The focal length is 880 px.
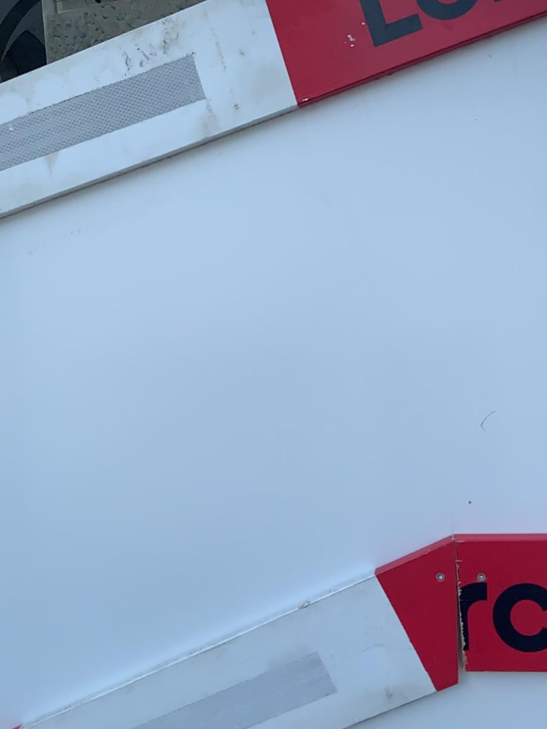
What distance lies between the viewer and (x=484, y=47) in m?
0.95

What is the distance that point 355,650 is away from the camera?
1.04 m

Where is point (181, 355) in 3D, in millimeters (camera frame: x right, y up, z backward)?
(-110, 11, -1049)

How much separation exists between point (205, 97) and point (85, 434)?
0.43 metres

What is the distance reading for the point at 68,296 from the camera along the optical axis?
106 cm

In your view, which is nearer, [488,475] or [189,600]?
[488,475]

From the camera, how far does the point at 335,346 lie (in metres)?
1.02

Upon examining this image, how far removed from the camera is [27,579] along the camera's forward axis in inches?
44.1

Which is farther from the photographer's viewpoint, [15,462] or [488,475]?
[15,462]

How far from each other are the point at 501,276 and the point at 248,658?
53cm

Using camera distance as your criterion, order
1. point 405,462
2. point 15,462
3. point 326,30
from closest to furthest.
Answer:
1. point 326,30
2. point 405,462
3. point 15,462

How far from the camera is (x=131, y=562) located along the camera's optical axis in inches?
43.1

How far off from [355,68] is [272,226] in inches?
7.8

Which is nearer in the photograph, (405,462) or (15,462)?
(405,462)

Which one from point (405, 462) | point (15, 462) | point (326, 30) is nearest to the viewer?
point (326, 30)

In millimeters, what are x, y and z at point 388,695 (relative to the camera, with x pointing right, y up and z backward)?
(130, -375, -1051)

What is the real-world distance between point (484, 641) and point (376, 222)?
475 mm

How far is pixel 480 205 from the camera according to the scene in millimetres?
977

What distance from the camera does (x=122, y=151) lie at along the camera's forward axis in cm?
101

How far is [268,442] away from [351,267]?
226mm

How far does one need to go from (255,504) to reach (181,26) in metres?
0.56

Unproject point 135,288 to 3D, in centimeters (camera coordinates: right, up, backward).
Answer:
(-17, 9, -105)

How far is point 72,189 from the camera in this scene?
3.40 feet
